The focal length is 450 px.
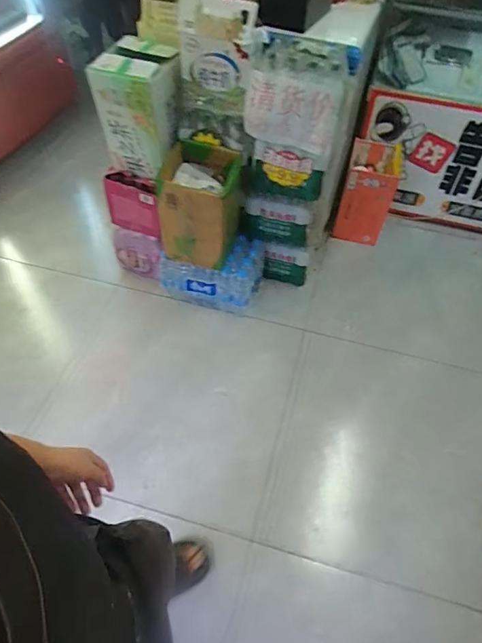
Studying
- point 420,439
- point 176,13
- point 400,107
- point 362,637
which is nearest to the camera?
point 362,637

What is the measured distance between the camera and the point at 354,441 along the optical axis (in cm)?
153.6

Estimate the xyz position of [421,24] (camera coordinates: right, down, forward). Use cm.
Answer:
(83.3, -136.7, 202.8)

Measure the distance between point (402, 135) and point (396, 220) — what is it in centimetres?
40.5

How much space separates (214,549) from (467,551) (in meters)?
0.742

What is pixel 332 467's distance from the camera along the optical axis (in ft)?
4.717

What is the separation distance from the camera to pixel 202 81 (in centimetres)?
136.5

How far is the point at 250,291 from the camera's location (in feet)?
5.548

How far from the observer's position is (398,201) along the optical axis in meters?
2.252

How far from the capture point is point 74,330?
179.5 cm

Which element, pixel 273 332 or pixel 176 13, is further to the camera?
pixel 273 332

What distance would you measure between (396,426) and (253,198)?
0.960 m

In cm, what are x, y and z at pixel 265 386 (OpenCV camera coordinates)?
(8.6, 23.3, 159.7)

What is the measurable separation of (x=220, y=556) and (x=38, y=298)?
123.5 cm

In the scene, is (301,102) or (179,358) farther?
(179,358)

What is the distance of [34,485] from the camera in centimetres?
33.8

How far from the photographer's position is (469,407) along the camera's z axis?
1593 mm

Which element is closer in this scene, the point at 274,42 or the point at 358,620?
the point at 358,620

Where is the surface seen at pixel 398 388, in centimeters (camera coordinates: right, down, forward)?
(59.5, 25.2, 167.7)

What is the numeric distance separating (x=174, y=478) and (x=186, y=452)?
88 mm

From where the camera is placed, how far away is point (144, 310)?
1.777m

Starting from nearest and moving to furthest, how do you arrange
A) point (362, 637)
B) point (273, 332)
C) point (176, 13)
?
1. point (362, 637)
2. point (176, 13)
3. point (273, 332)

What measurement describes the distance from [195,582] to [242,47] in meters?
1.503
